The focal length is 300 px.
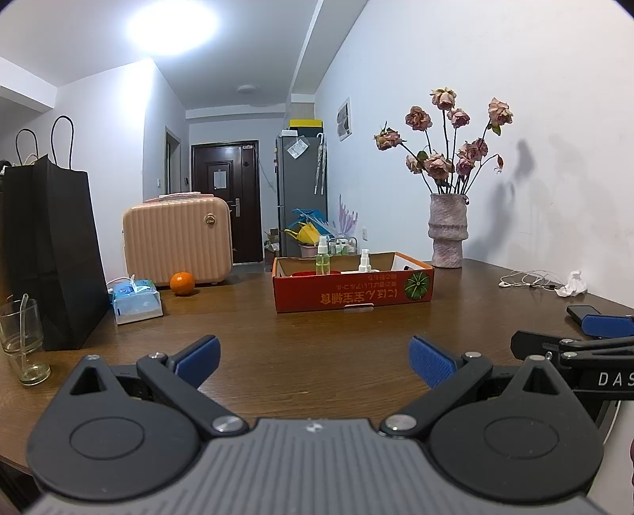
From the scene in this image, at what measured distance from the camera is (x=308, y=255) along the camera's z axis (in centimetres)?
300.1

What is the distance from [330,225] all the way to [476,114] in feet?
7.688

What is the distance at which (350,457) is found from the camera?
0.159ft

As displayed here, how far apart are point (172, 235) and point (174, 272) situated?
0.096 m

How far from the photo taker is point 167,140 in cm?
329.8

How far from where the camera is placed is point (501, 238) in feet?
2.818

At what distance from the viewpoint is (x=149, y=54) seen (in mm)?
2115

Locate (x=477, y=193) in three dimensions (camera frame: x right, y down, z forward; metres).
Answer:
(0.597, -0.266, 0.957)

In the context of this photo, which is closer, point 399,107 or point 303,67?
point 399,107

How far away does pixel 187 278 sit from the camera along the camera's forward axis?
0.658 metres

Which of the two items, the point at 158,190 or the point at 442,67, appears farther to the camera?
the point at 158,190

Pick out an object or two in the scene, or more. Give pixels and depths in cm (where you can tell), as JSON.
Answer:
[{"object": "pink suitcase", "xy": [176, 240], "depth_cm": 69.7}, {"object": "red cardboard box", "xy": [352, 290], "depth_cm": 54.5}, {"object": "green spray bottle", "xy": [323, 259], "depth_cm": 66.0}, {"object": "glass", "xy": [20, 345]}, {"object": "black paper bag", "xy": [47, 253]}, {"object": "white spray bottle", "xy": [365, 261], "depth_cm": 64.2}]

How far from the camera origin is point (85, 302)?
0.419 m

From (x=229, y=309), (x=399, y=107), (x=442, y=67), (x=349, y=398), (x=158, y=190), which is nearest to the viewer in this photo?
(x=349, y=398)

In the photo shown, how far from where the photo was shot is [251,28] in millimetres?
2065

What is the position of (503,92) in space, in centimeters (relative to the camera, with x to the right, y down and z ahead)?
(62.1, -57.0, 71.2)

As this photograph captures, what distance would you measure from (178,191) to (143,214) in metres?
3.784

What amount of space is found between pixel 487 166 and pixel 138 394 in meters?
1.109
